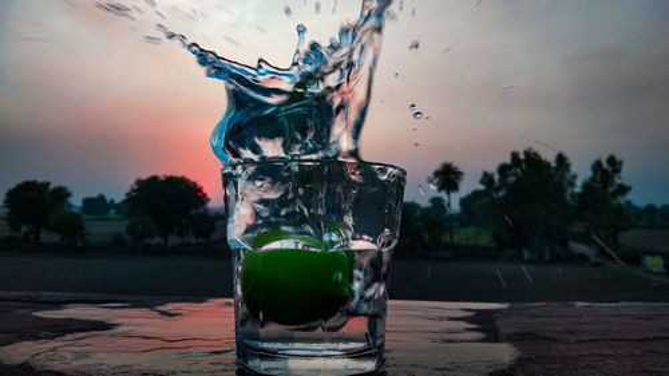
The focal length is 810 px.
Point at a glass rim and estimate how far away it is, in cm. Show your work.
Location: (311, 162)
Edge pixels: (224, 165), (406, 170)
Apparent span = √((406 - 224)² + (170 - 165)²) = 182 px
Actual span ≈ 8.3 cm
Depth = focal length × actual span / apparent span = 810 × 8.3 / 182 = 36.9 cm
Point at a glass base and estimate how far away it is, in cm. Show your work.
Location: (307, 359)
Edge pixels: (237, 357), (381, 361)
Apparent span = √((381 - 237)² + (361 - 357)²) = 144 px
Actual span ≈ 6.4 cm
Depth = focal length × actual span / apparent span = 810 × 6.4 / 144 = 36.0 cm
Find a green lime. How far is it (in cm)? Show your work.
Location: (296, 284)
Edge pixels: (241, 287), (352, 281)
Apparent span = √((352 - 241)² + (287 - 281)²) = 111 px
Actual span ≈ 5.0 cm
Depth = focal length × actual span / apparent span = 810 × 5.0 / 111 = 36.5 cm
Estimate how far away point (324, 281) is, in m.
0.36
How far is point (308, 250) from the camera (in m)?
0.37
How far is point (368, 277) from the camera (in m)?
0.39
